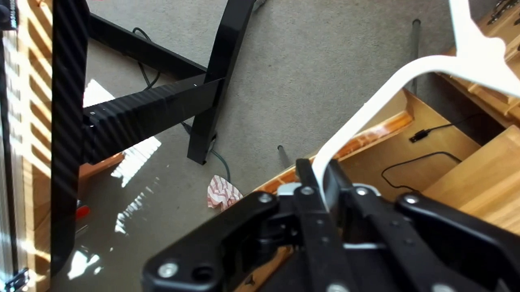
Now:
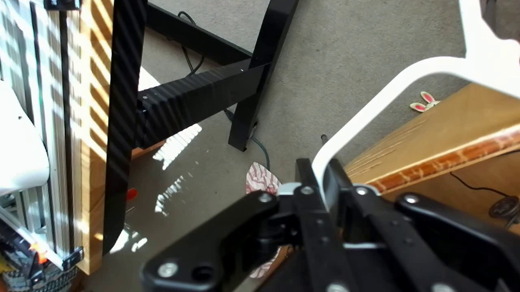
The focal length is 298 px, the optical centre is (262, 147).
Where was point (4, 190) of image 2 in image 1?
out of view
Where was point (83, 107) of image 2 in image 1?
[24, 123]
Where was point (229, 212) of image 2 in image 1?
on the gripper
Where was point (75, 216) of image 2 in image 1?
[18, 236]
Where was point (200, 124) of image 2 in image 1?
[158, 139]
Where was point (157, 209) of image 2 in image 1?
[117, 229]
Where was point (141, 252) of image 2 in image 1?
[103, 275]
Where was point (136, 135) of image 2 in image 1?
[83, 150]
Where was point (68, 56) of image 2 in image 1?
[5, 74]
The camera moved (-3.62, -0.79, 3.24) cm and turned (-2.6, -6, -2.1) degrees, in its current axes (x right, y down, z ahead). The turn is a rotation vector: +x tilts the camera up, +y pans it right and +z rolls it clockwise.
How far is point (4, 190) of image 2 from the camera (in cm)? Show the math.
Same point in image 1: out of view, so can't triangulate
Depth ≈ 44.1 cm
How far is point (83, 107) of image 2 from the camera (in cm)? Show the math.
Same point in image 1: (24, 123)
Lens distortion: small
Without the rotation = (24, 123) rotated by (2.6, 6, 2.1) degrees = (71, 104)
Disparity in x = 71 − 83 = -12 px
Pixels from centre = 71 − 262 = -191 px
Depth = (focal length × move right − pixels from centre × move ahead) ÷ disparity = (298 × (-3.62) − (-191) × 3.24) ÷ (-12) = (-1078.76 − (-618.84)) ÷ (-12) = -459.92 ÷ (-12) = 38.3 cm
